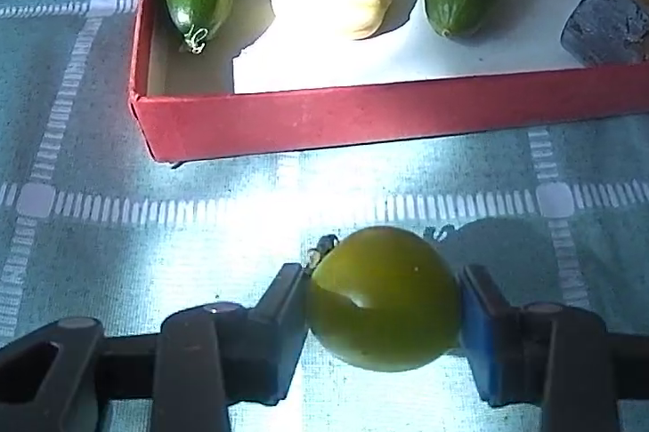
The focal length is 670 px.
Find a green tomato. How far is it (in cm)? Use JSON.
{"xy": [382, 298], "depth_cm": 13.3}
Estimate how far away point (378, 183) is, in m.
0.226
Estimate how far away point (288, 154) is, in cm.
23.0
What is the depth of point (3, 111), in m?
0.231
